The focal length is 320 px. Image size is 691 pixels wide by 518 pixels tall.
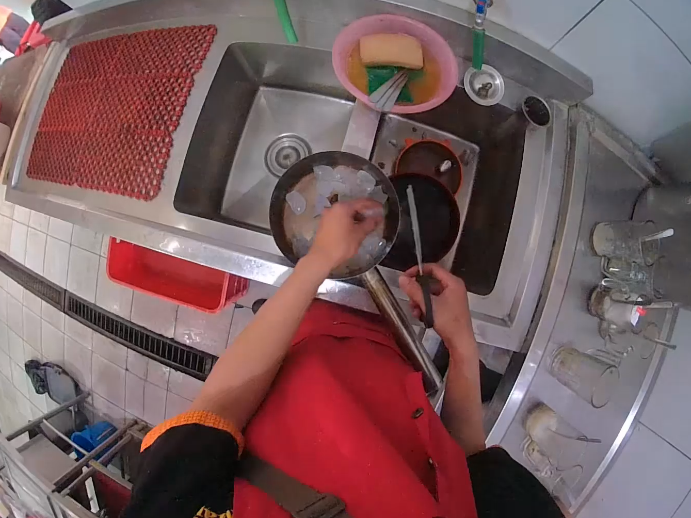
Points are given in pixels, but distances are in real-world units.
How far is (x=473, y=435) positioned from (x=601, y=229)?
0.515 metres

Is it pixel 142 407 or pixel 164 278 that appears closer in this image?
pixel 164 278

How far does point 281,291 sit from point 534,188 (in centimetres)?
53.6

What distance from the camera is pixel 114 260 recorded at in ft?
3.638

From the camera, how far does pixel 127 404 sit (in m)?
1.444

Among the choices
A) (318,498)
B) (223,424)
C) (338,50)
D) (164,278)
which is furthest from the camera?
(164,278)

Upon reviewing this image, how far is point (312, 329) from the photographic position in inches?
18.02

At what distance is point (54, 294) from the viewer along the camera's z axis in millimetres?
1417

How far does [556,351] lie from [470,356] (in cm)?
33.5

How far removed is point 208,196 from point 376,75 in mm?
484

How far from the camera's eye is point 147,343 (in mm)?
1466

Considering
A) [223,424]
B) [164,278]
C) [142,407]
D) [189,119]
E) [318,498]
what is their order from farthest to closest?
[142,407] > [164,278] > [189,119] > [223,424] > [318,498]

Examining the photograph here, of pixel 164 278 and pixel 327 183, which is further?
pixel 164 278

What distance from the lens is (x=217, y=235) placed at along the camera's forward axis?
558 millimetres

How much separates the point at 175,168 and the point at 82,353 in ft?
5.860

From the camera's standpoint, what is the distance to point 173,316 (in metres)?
1.428

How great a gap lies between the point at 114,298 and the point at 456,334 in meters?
1.768

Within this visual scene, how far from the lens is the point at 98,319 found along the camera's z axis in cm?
145.2

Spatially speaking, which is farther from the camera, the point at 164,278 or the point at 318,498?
the point at 164,278

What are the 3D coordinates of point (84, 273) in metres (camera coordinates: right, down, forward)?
(-1.510, 0.057, 1.384)

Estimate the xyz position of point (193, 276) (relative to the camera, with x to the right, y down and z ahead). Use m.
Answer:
(-0.570, 0.062, 1.101)

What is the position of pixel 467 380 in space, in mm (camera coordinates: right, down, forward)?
(169, 162, 389)

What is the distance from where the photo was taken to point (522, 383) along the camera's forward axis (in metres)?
0.550
